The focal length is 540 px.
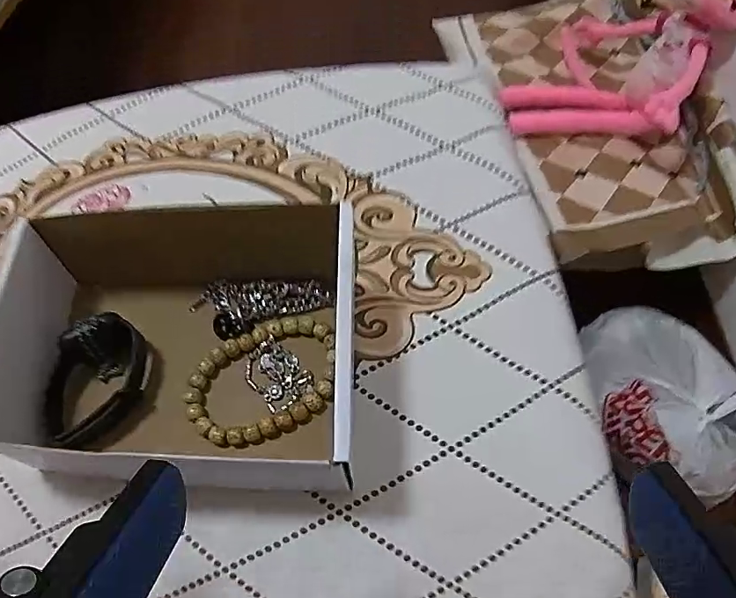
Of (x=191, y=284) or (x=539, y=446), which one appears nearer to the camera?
(x=539, y=446)

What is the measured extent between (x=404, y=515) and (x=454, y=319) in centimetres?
10.9

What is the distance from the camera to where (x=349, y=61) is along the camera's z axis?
3.594ft

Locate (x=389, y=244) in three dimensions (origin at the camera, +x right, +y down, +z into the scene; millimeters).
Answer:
(13, -32, 320)

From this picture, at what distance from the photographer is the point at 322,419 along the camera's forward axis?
266 millimetres

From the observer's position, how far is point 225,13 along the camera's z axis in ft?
3.98

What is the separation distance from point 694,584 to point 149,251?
278 mm

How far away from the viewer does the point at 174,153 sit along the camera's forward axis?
0.36 metres

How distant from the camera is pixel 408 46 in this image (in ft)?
3.69

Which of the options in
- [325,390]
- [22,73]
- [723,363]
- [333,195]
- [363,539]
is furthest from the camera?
[22,73]

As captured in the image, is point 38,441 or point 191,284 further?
point 191,284

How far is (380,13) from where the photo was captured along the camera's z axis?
1195mm

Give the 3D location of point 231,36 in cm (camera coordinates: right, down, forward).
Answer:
(-33.2, -62.2, 115.7)

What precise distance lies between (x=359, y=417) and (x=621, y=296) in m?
0.63

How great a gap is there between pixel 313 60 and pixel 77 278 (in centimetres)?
95.1

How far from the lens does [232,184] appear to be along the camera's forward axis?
346mm

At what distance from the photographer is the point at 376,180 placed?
1.129ft

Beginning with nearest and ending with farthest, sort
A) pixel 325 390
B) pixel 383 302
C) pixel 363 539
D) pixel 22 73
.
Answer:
1. pixel 363 539
2. pixel 325 390
3. pixel 383 302
4. pixel 22 73

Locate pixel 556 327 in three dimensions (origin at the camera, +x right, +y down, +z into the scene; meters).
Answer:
(0.105, 0.016, 0.291)

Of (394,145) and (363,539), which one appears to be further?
(394,145)

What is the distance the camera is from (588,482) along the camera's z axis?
0.813ft

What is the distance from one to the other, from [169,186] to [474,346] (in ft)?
0.74

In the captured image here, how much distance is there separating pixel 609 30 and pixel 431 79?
1.554 feet
